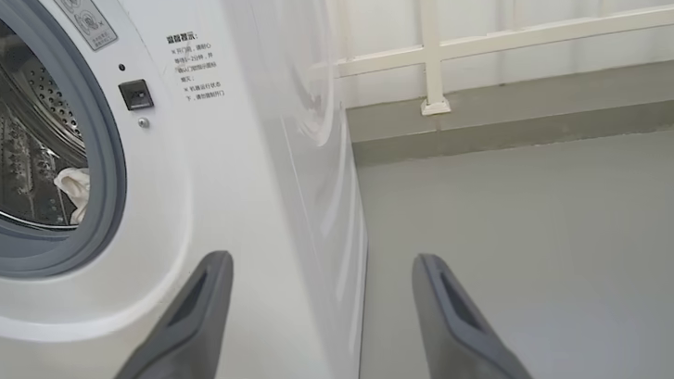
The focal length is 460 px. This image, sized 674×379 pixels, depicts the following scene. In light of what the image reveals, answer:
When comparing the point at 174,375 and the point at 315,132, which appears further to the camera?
the point at 315,132

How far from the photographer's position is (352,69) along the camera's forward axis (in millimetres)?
1050

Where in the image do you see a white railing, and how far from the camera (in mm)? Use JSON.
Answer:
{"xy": [596, 23], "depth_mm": 957}

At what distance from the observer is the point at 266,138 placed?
1.067 ft

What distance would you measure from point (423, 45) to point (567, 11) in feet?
0.98

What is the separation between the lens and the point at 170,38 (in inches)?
11.27

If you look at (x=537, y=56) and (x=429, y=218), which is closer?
(x=429, y=218)

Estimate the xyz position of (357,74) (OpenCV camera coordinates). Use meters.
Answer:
(0.049, -0.281, 1.109)

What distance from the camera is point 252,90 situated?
308mm

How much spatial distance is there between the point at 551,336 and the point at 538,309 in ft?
0.15

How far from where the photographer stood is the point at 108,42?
30.9cm

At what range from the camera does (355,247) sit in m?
0.66

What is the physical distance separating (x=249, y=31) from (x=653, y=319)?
60.4 cm

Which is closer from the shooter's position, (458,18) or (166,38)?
(166,38)

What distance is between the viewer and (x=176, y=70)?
0.976 feet

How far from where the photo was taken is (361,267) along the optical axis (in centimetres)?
70.0

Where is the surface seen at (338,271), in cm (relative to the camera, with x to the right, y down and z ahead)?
(0.2, 9.1, 51.6)

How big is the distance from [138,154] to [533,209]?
26.84 inches
